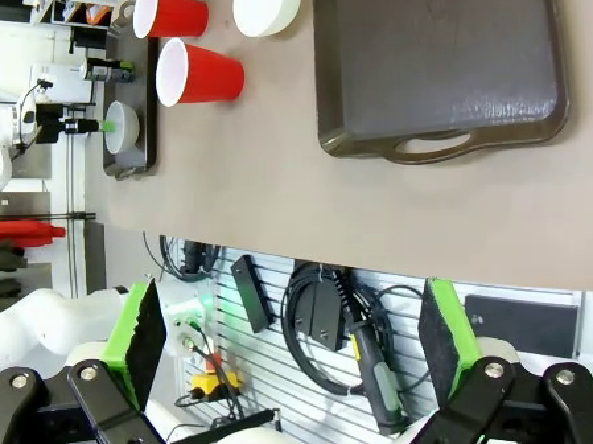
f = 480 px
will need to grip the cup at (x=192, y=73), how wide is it about 78mm
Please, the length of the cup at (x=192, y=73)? about 133mm
